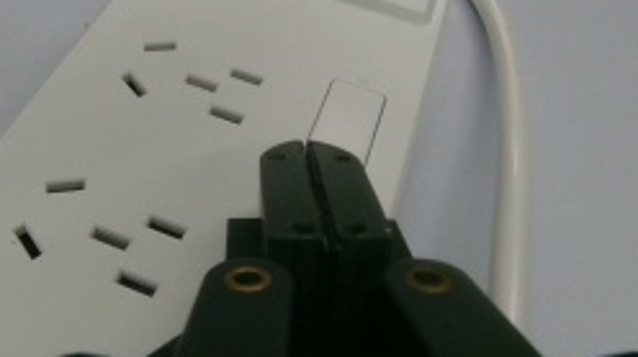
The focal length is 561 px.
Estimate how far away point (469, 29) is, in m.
0.186
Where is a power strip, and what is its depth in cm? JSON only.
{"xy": [91, 188], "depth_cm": 11.7}
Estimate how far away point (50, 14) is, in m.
0.179
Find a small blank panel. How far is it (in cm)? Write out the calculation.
Position in the image: (345, 122)
Edge pixels: (320, 111), (376, 130)
Span in pixels = √((376 − 320)² + (130 − 111)²) = 59 px
Real span ≈ 1.4 cm
Distance from the camera = focal length × real span / span in pixels = 561 × 1.4 / 59 = 13.3 cm
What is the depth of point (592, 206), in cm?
15.2
